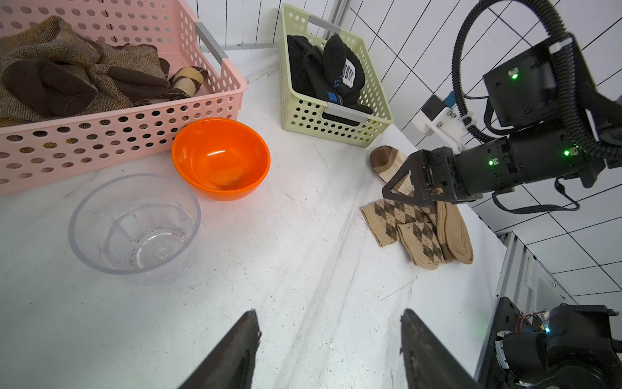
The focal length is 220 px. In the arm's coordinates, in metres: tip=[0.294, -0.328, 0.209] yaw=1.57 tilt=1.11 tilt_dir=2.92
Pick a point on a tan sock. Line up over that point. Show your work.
Tan sock: at (454, 239)
Going straight down, the gripper lands at: (253, 339)
Offset right in the image ≈ 0.353 m
Offset up in the image ≈ 0.159 m
Image right, in the arm's axes = (cos(yaw), sin(yaw)) = (cos(1.57), sin(1.57)) = (0.001, 1.000)
Image up, in the arm's axes = (-sin(yaw), cos(yaw)) = (-1.000, 0.001)
Move = offset right × image right + offset up × image up = 0.353 × (0.001, 1.000) + 0.159 × (-1.000, 0.001) = (-0.159, 0.353) m
New position = tip + move = (0.294, -0.328) + (-0.159, 0.353) = (0.135, 0.025) m
Length of the move = √((-0.159)² + 0.353²) = 0.387 m
Lined up before moving (within 0.02 m)? 0.387 ≥ 0.02, so no
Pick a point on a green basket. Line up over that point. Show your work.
Green basket: at (303, 108)
Going straight down, the gripper lands at: (253, 339)
Offset right in the image ≈ 0.021 m
Offset up in the image ≈ 0.309 m
Image right, in the arm's axes = (cos(yaw), sin(yaw)) = (cos(1.57), sin(1.57)) = (0.001, 1.000)
Image up, in the arm's axes = (-sin(yaw), cos(yaw)) = (-1.000, 0.001)
Move = offset right × image right + offset up × image up = 0.021 × (0.001, 1.000) + 0.309 × (-1.000, 0.001) = (-0.309, 0.021) m
New position = tip + move = (0.294, -0.328) + (-0.309, 0.021) = (-0.015, -0.307) m
Length of the move = √((-0.309)² + 0.021²) = 0.310 m
Lined up before moving (within 0.02 m)? 0.310 ≥ 0.02, so no
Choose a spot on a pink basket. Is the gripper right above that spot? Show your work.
Pink basket: at (89, 146)
Going straight down, the gripper lands at: (253, 339)
Offset right in the image ≈ -0.203 m
Offset up in the image ≈ 0.159 m
Image right, in the arm's axes = (cos(yaw), sin(yaw)) = (cos(1.57), sin(1.57)) = (0.001, 1.000)
Image up, in the arm's axes = (-sin(yaw), cos(yaw)) = (-1.000, 0.001)
Move = offset right × image right + offset up × image up = -0.203 × (0.001, 1.000) + 0.159 × (-1.000, 0.001) = (-0.159, -0.203) m
New position = tip + move = (0.294, -0.328) + (-0.159, -0.203) = (0.135, -0.531) m
Length of the move = √((-0.159)² + (-0.203)²) = 0.258 m
Lined up (within 0.02 m)? 0.258 ≥ 0.02, so no
